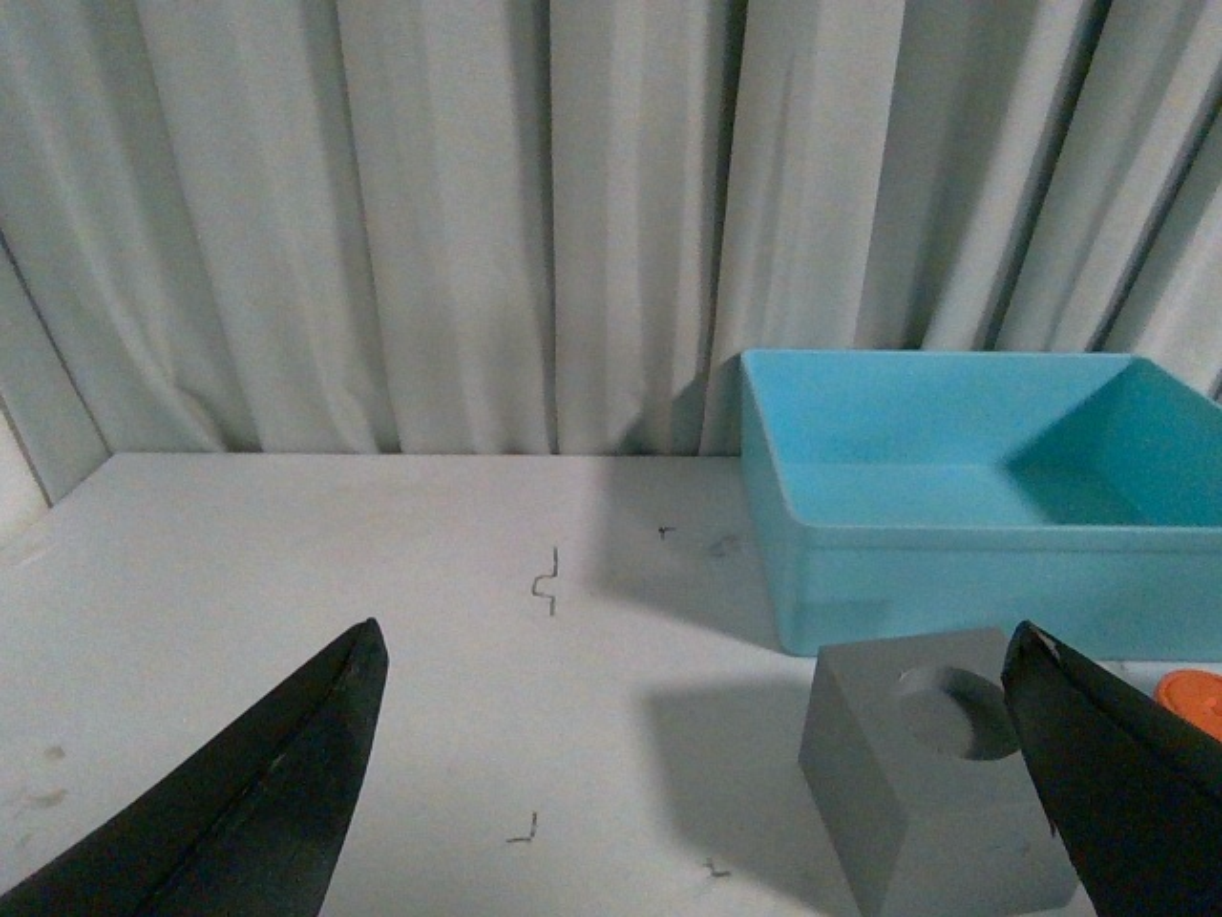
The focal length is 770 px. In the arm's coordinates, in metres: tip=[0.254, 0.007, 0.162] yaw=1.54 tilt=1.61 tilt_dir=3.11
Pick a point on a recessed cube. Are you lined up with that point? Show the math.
Recessed cube: pixel (936, 820)
Going straight down, the gripper lands: below the picture
Gap right in the picture ≈ 0.115 m
Gap up in the picture ≈ 0.105 m
Picture right, in the arm's axes = (cos(yaw), sin(yaw)) = (cos(1.54), sin(1.54)) = (0.031, 1.000)
Picture up, in the arm's axes = (-sin(yaw), cos(yaw)) = (-1.000, 0.031)
Move = gap right * picture right + gap up * picture up = 0.115 * (0.031, 1.000) + 0.105 * (-1.000, 0.031) = (-0.101, 0.118) m
New position = tip + move = (0.254, 0.007) + (-0.101, 0.118) = (0.153, 0.125) m
Length of the move = sqrt((-0.101)^2 + 0.118^2) = 0.155 m
Lined up (within 0.02 m)? 0.155 >= 0.02, so no
